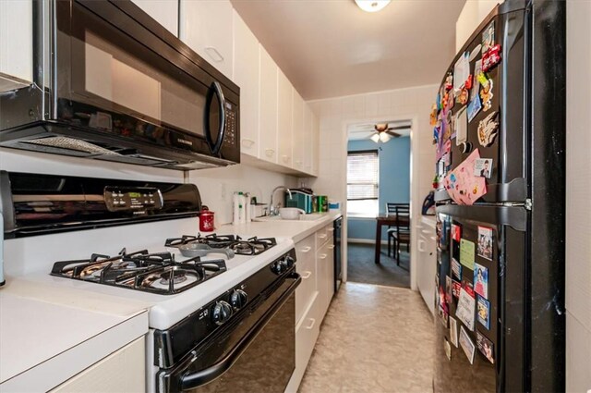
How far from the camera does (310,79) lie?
2.75 m

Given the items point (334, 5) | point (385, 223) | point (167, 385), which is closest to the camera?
point (167, 385)

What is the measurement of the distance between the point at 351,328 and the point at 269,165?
4.92ft

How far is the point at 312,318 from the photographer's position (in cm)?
164

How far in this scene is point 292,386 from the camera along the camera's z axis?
1223mm

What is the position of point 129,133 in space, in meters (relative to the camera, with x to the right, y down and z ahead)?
(-0.45, -0.17, 0.70)

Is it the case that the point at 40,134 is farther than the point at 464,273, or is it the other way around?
the point at 464,273

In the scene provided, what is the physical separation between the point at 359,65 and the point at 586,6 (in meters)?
2.00

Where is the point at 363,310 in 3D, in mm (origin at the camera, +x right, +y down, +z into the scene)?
(646, 1081, 2434)

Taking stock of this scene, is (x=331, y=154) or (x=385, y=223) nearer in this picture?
(x=331, y=154)

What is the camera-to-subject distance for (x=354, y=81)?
2787 mm

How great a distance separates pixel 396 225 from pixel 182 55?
149 inches

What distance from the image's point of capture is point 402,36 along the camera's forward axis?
200cm

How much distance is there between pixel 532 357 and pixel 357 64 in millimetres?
2410

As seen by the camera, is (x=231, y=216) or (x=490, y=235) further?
(x=231, y=216)

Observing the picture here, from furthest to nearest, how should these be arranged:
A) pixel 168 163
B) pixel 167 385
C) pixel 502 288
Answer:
pixel 168 163 > pixel 502 288 > pixel 167 385

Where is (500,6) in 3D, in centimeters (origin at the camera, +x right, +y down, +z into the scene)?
(58, -54, 73)

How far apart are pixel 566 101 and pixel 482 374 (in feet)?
2.73

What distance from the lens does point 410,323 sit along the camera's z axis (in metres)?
2.19

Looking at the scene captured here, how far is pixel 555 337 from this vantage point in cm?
69

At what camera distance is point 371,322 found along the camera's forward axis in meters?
2.21

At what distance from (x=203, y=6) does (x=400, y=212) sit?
172 inches

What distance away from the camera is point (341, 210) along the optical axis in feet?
10.4
